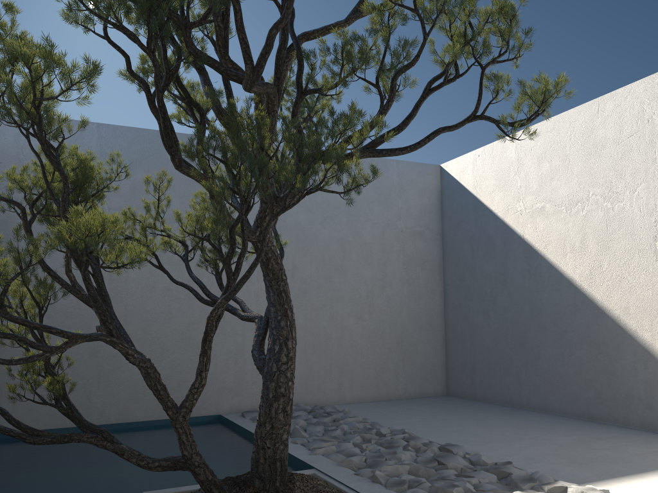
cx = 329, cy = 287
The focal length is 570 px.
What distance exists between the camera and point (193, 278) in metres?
3.12

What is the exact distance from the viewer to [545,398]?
533 centimetres

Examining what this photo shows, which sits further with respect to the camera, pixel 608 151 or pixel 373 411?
pixel 373 411

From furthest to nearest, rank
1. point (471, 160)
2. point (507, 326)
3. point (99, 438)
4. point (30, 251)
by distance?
point (471, 160)
point (507, 326)
point (99, 438)
point (30, 251)

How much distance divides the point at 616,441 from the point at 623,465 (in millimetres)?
708

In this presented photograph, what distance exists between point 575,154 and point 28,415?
208 inches

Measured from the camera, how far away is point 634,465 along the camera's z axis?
11.1 ft

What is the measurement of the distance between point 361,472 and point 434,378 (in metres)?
3.52

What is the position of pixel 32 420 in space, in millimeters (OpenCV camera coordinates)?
(-2536, 1134, 4860)

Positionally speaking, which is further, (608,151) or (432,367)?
(432,367)

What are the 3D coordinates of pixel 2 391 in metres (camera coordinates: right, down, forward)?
(-2.74, 0.88, 4.78)

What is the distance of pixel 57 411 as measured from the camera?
4.95m

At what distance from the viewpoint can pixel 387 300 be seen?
21.1 ft

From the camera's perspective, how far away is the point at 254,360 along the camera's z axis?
276 cm

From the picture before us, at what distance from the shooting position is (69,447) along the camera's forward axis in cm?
437

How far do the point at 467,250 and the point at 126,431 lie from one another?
3.98 m

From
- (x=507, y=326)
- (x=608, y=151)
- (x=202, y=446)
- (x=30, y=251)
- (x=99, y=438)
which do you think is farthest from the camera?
(x=507, y=326)

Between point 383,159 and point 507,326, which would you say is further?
point 383,159

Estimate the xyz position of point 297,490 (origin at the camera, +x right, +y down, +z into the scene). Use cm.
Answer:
(-15, 95, 268)

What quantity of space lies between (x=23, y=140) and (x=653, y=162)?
17.1ft

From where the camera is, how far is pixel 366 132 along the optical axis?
6.83 feet

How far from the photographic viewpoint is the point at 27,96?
182 cm

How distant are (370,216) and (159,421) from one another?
10.2 feet
